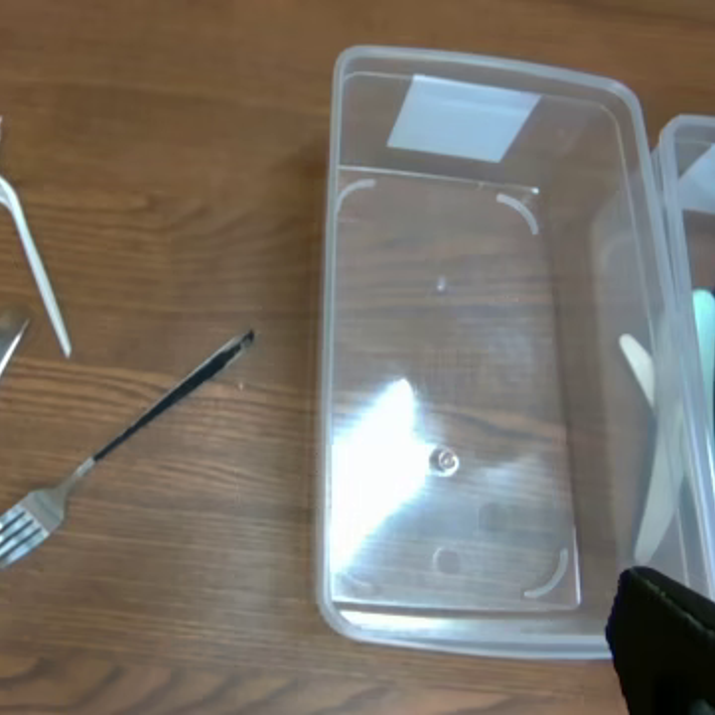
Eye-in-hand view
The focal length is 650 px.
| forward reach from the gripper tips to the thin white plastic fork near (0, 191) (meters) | 0.345 |
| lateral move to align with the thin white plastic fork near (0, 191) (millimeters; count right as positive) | -192 |
